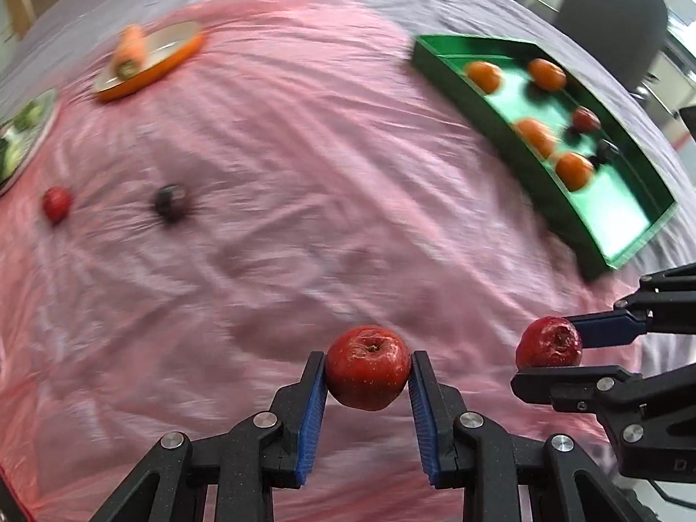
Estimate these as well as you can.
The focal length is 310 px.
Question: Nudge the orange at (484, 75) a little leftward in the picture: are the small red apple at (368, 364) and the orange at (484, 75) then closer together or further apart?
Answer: closer together

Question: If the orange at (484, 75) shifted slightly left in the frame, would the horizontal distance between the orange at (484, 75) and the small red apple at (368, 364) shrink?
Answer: yes

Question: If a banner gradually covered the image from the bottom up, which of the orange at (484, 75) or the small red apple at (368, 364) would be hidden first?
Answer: the small red apple

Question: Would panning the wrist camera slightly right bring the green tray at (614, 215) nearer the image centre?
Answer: yes

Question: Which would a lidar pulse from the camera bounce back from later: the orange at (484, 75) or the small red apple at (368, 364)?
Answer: the orange

